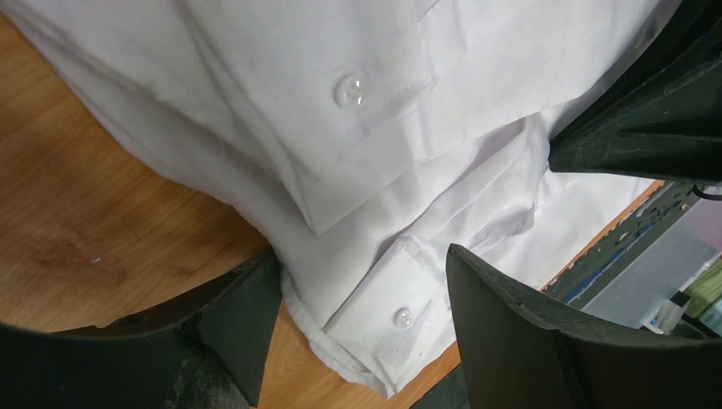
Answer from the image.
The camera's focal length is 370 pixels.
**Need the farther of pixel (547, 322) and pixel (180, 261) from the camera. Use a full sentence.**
Ranking pixel (547, 322) and pixel (180, 261) by depth, the farther comes out as pixel (180, 261).

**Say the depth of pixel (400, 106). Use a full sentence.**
Looking through the camera, pixel (400, 106) is about 4.8 inches away.

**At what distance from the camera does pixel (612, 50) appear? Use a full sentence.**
The estimated depth of pixel (612, 50) from the camera is 6.8 inches.

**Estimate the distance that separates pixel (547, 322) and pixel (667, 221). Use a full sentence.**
Pixel (547, 322) and pixel (667, 221) sit about 18.5 inches from each other.

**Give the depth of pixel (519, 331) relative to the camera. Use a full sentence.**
The depth of pixel (519, 331) is 3.1 inches.

